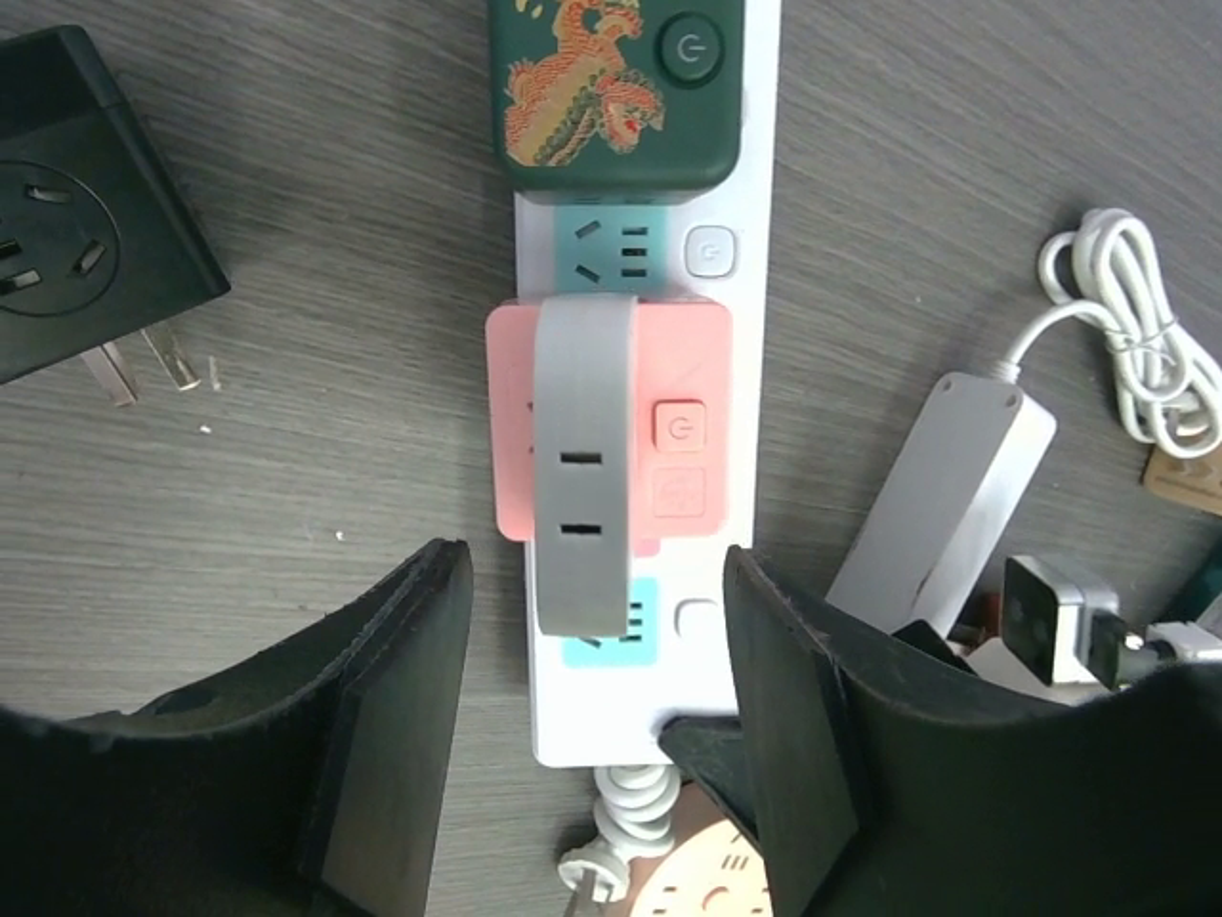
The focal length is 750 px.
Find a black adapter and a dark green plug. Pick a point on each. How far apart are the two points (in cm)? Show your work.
Black adapter: pixel (107, 256), depth ≈ 16.1 cm
Dark green plug: pixel (617, 94), depth ≈ 16.8 cm
Offset in the image plane ≈ 11.7 cm
Depth offset = 16.8 − 16.1 = 0.7 cm
Straight-line distance = √(offset in the image plane² + depth offset²) = √(11.7² + 0.7²) = 11.7 cm
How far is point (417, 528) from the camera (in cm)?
27.3
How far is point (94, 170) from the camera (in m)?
0.16
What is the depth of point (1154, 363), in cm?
39.5
